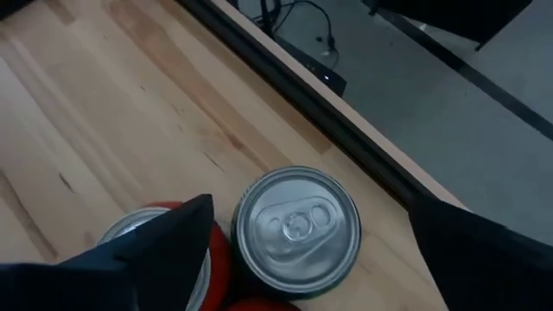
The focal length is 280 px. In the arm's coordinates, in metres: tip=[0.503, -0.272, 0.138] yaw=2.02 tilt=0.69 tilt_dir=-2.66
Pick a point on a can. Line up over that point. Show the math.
Can: pixel (296, 225)
Where the gripper would land: (302, 211)
Error right in the picture ≈ -0.002 m
Error up in the picture ≈ -0.006 m
Picture right, in the arm's axes = (cos(yaw), sin(yaw)) = (cos(2.02), sin(2.02)) = (-0.434, 0.901)
Picture up, in the arm's axes = (-sin(yaw), cos(yaw)) = (-0.901, -0.434)
Move = error right × picture right + error up × picture up = -0.002 × (-0.434, 0.901) + (-0.006) × (-0.901, -0.434) = (0.006, 0.001) m
Goal = tip + move = (0.503, -0.272) + (0.006, 0.001) = (0.509, -0.271) m
Length of the move = √(0.006² + 0.001²) = 0.006 m
Lined up to begin with (within 0.02 m)? 0.006 < 0.02, so yes
